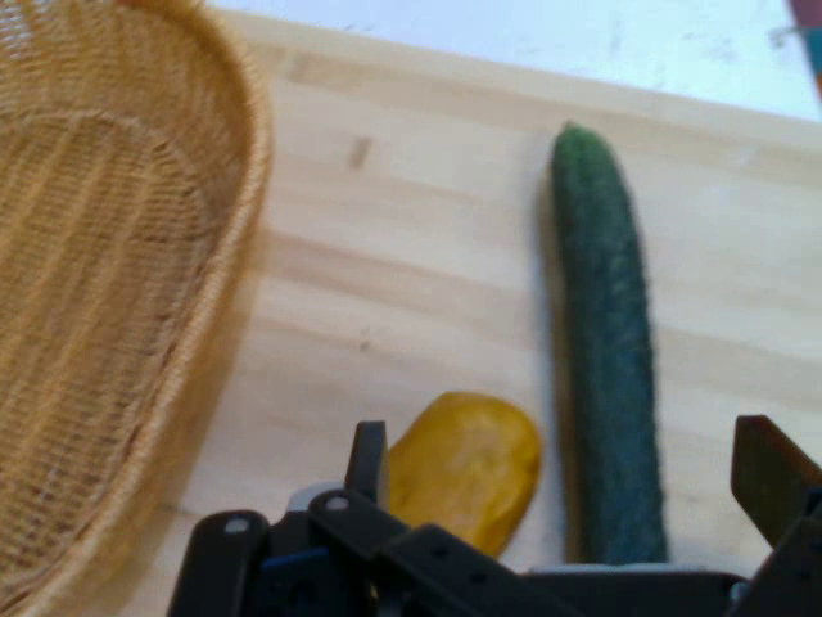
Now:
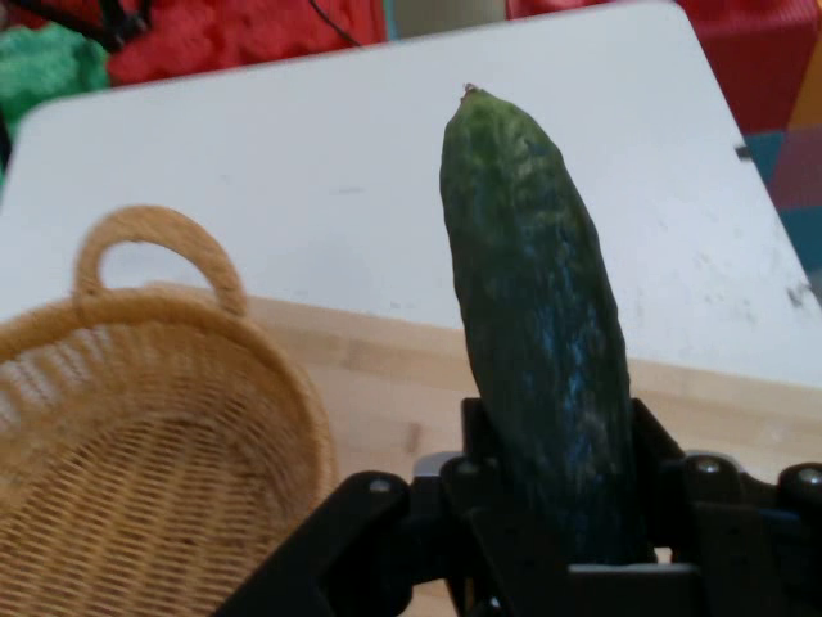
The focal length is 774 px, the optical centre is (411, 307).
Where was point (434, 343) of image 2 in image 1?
[389, 58]
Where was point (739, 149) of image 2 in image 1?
out of view
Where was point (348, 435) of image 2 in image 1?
[289, 146]
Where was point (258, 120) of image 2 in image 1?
out of view
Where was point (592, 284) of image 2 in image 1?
moved
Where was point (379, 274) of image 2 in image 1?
out of view
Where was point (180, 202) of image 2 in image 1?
out of view
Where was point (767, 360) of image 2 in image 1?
[743, 95]
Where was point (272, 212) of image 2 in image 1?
out of view
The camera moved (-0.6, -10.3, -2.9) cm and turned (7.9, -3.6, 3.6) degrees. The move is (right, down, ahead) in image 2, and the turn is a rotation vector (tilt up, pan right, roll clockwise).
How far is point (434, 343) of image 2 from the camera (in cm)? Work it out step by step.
Same point in image 1: (389, 58)
Lens distortion: small
Without the rotation = (389, 58) rotated by (-7.9, 3.6, -3.6) degrees = (426, 172)
Parallax in y = 172 - 343 = -171 px
Pixels from centre = 172 - 307 = -135 px
Depth = (focal length * move down - pixels from centre * move ahead) / parallax = (774 * (-10.3) - (-135) * (-2.9)) / (-171) = (-7972.2 - 391.5) / (-171) = -8363.7 / (-171) = 48.9 cm
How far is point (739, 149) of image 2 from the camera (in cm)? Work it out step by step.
Same point in image 1: out of view, so can't triangulate
Estimated depth ~ 57.6 cm
